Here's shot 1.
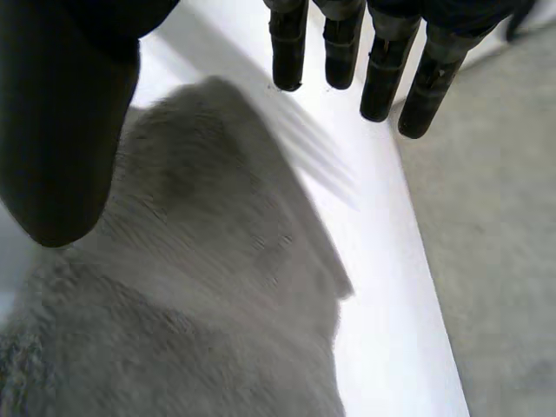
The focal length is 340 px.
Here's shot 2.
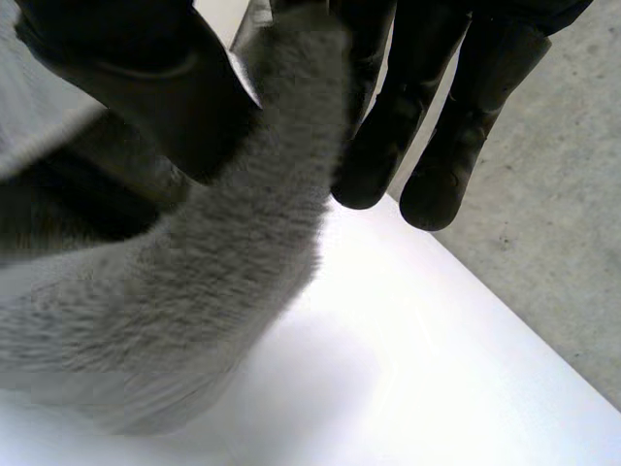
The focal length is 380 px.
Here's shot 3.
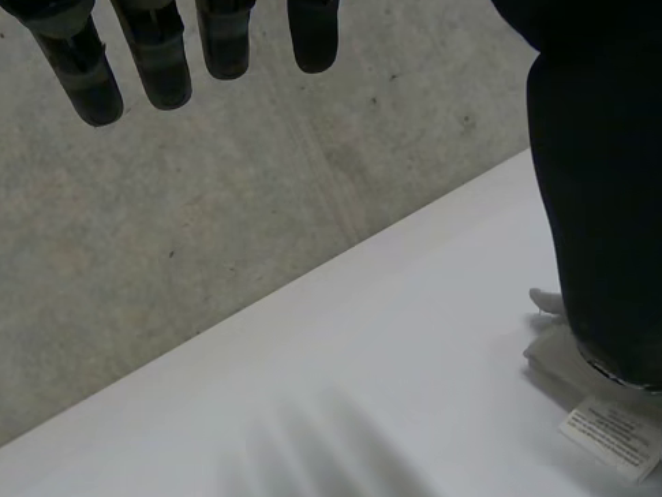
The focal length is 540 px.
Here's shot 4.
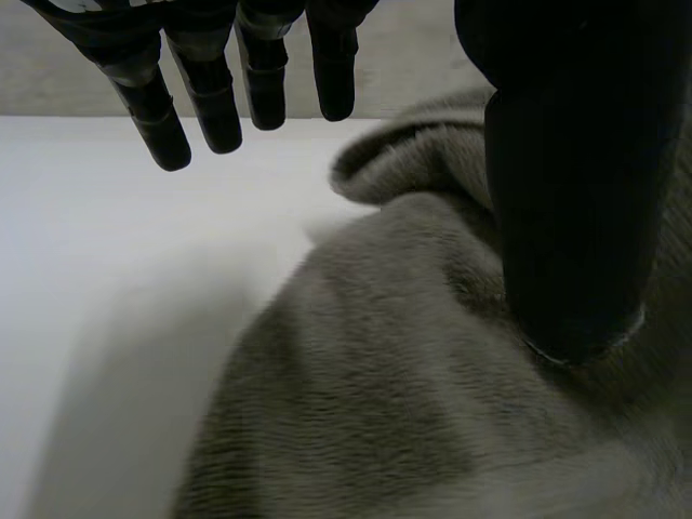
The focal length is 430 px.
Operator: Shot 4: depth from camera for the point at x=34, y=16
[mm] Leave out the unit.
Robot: 553
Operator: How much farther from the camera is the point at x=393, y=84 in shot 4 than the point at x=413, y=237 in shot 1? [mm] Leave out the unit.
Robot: 159
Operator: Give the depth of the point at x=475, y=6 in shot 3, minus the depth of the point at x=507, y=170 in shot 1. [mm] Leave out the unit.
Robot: 105
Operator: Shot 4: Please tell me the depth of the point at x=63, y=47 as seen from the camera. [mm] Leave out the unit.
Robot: 578
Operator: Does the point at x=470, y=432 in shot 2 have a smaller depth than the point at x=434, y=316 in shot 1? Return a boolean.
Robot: true
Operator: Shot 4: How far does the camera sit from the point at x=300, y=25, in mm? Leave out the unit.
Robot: 677
